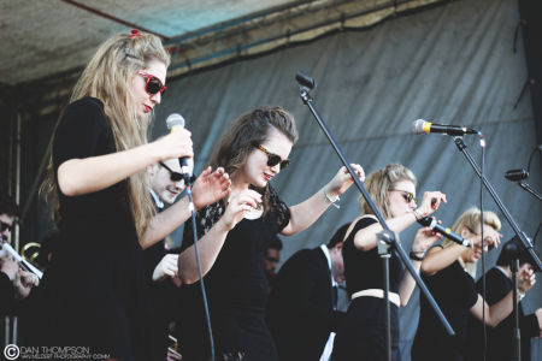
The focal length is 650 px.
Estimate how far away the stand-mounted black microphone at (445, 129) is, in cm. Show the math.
Edge pixels: (412, 126), (477, 130)
Actual size across the view ≈ 33.8 cm
Size in pixels = √((477 - 412)² + (130 - 126)²) = 65 px
Distance from the camera = focal length · actual size / size in pixels = 650 · 33.8 / 65 = 338.0 cm
